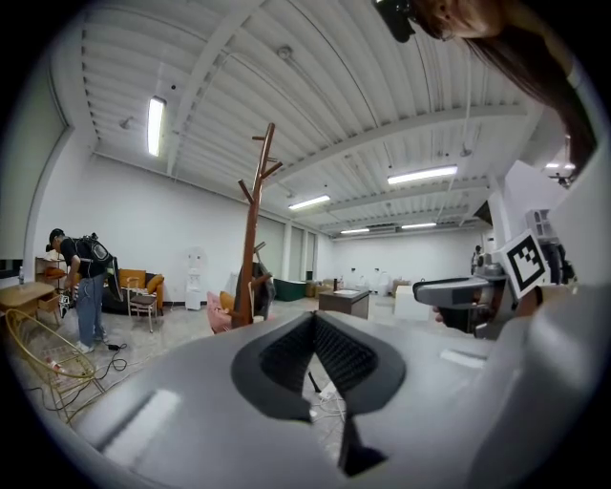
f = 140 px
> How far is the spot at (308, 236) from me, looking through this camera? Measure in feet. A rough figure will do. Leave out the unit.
18
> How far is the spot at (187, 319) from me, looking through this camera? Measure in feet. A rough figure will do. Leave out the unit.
6
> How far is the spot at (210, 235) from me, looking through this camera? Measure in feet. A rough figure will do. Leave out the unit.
10
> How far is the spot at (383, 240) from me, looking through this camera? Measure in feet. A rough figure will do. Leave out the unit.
17
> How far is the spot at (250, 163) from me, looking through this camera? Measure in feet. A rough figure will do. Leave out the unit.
8
